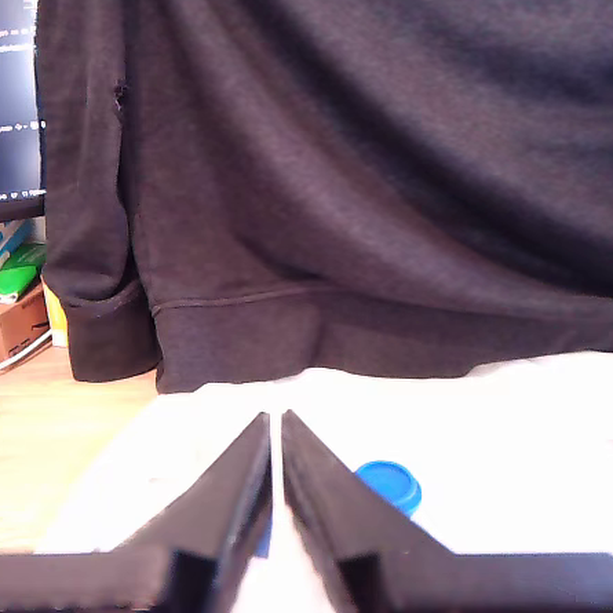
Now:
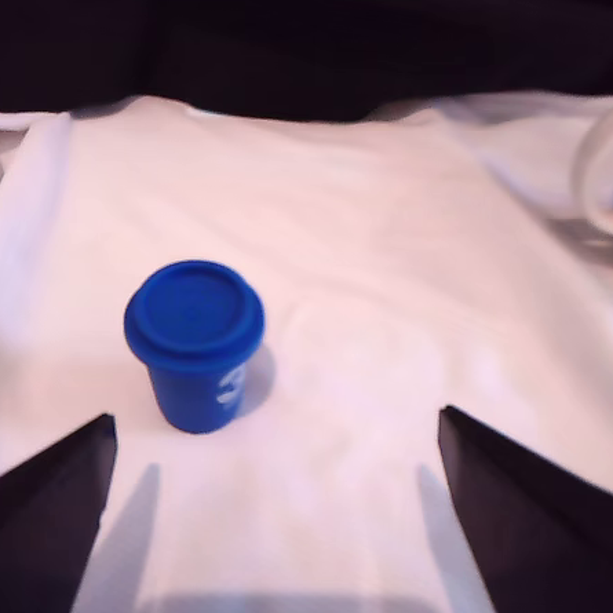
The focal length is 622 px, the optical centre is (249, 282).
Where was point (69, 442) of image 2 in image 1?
on the gripper
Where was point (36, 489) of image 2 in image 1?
on the gripper
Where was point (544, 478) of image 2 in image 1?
on the gripper
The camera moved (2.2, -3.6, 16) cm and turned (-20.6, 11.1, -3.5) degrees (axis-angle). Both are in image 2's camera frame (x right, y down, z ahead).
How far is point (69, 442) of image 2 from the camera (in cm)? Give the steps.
Match in image 1: it moves with the camera, so can't triangulate
Depth by eye ≈ 11.5 cm
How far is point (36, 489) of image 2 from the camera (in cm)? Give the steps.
Match in image 1: it moves with the camera, so can't triangulate
Depth by eye ≈ 9.7 cm
